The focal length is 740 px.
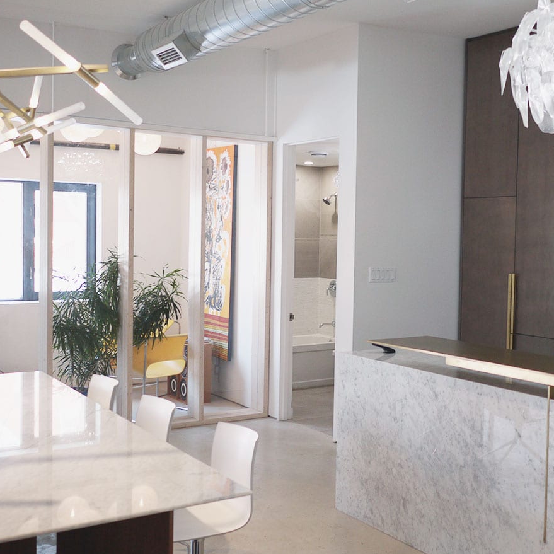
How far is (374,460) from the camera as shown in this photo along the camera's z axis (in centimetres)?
405

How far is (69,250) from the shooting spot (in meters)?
5.84

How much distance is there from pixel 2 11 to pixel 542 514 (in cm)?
481

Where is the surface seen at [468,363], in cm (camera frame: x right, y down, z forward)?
(90, 41, 349)

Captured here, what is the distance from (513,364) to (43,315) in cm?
376

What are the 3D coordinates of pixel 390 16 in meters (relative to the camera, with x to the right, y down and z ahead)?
(0.83, -1.91, 5.41)

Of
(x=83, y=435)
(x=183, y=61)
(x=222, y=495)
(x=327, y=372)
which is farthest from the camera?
(x=327, y=372)

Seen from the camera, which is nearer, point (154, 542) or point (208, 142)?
point (154, 542)

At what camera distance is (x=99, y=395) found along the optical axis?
13.7ft

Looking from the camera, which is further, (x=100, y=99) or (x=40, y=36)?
(x=100, y=99)

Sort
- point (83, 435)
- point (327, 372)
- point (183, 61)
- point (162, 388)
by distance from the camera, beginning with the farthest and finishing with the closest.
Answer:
point (327, 372) → point (162, 388) → point (183, 61) → point (83, 435)

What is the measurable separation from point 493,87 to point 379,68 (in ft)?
3.13

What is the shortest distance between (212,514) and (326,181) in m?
6.99

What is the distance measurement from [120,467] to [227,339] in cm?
415

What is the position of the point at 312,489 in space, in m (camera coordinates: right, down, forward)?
(0.23, 1.35, 4.72)

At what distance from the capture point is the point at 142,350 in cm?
619

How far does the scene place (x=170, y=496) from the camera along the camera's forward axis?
2312 mm

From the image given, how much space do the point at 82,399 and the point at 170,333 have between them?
2.61 m

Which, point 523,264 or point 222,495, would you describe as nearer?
point 222,495

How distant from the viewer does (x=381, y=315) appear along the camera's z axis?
5.87m

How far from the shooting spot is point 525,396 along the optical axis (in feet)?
10.6

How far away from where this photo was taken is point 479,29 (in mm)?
5812

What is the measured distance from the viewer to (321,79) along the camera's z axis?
6.03 meters
